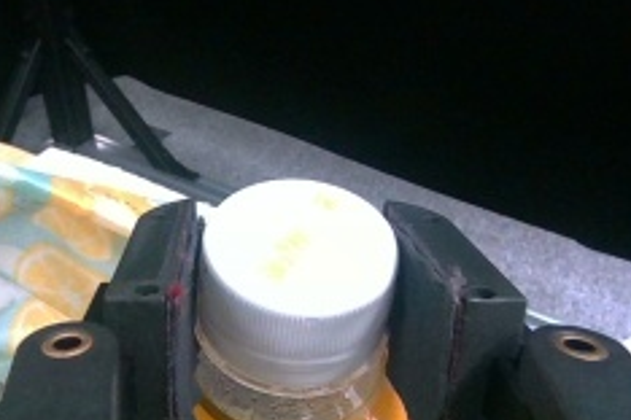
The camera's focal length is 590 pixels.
How far should the jaws open to grab the white cap seen at x=300, y=246? Tell me briefly.
Somewhere near 2.9 cm.
What distance is the white cap seen at x=300, y=246 from the camera at? Tell me briefly.
Maybe 9.3 cm.
